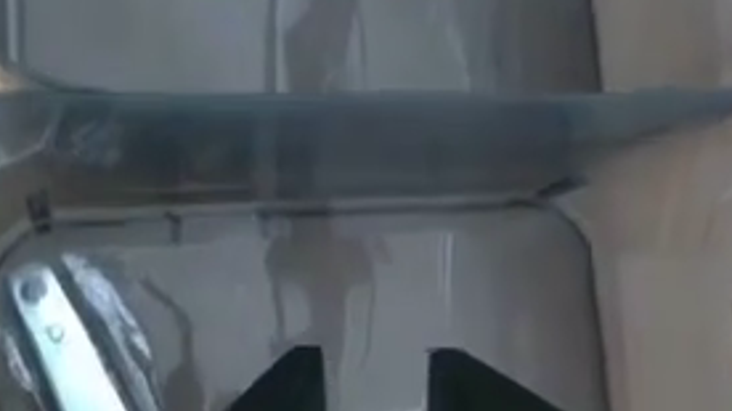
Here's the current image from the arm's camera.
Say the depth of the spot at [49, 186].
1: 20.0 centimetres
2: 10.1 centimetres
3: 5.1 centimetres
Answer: 1
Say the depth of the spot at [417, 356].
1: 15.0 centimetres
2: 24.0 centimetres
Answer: 2
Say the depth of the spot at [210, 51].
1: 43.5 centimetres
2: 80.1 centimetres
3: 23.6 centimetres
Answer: 3
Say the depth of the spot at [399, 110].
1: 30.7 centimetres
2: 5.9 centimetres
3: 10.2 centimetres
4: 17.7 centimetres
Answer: 4
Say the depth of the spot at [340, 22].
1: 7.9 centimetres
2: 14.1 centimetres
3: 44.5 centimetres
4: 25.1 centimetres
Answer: 4
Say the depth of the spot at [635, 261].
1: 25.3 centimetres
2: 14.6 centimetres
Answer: 1
